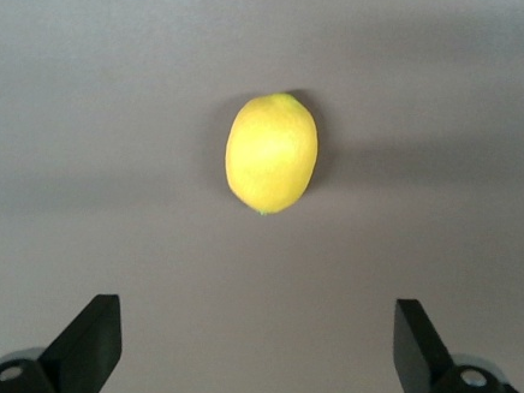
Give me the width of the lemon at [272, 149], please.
Approx. 6.0 cm.
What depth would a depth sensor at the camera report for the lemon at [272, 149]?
Approx. 29.7 cm.
